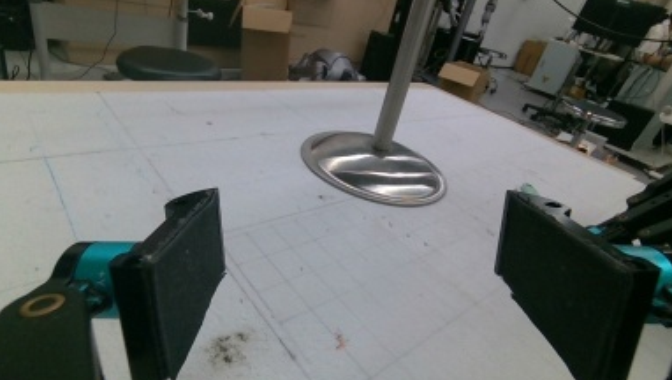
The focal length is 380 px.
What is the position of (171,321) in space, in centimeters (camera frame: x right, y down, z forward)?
(-3.0, 2.4, 6.8)

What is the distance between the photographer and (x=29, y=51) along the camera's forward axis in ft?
5.465

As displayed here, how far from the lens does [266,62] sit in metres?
2.324

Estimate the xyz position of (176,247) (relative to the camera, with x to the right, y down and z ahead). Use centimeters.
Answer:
(-3.0, 1.1, 7.0)

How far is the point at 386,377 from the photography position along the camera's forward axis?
0.184 metres

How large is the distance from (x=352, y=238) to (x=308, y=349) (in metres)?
0.101

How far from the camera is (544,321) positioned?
0.084 meters

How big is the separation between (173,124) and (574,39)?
4.405 metres

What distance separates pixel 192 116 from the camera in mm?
391

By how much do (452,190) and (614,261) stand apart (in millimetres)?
322

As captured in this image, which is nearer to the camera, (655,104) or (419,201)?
(419,201)

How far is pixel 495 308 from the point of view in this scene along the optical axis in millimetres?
245

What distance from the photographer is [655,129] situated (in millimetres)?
3002

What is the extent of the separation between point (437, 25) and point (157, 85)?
359.8 cm

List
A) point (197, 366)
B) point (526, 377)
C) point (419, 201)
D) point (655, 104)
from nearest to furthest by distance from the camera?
point (197, 366)
point (526, 377)
point (419, 201)
point (655, 104)

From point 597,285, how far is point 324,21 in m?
3.236

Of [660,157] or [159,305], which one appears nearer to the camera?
[159,305]

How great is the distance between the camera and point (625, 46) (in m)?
3.254

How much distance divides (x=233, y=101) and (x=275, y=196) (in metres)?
0.206

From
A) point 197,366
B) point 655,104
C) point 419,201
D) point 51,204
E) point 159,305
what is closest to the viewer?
point 159,305

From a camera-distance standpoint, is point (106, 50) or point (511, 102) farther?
point (511, 102)

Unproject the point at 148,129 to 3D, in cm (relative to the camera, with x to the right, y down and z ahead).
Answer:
(-17.1, -5.6, 34.3)

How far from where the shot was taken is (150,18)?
1807 millimetres
